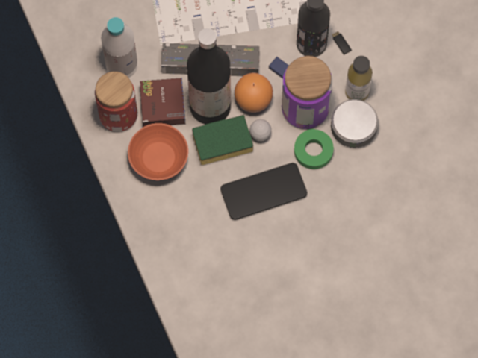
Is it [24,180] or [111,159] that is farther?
[24,180]

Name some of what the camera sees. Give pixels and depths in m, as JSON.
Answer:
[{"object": "ball", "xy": [260, 130], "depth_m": 3.055}, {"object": "bowl", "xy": [157, 151], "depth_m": 3.078}]

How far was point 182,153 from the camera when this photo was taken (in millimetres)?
3063

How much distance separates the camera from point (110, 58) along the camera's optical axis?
10.018 feet

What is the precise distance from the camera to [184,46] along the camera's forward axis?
311.5 cm

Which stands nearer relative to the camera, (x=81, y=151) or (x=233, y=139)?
(x=233, y=139)

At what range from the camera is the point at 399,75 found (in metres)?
3.134

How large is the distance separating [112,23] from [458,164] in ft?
2.207

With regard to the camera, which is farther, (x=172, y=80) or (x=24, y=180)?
(x=24, y=180)

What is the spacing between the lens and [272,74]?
313.4 cm

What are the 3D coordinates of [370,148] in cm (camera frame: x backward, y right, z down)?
(-308.4, 23.8, -5.5)

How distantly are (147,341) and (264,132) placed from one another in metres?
0.926

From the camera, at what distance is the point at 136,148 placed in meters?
3.068

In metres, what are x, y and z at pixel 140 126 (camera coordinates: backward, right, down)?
(-3.100, -0.179, -0.096)

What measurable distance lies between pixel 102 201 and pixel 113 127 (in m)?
0.887

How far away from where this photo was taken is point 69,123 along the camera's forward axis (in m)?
4.009

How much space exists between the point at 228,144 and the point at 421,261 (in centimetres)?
40.2

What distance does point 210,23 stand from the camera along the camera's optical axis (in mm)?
3170
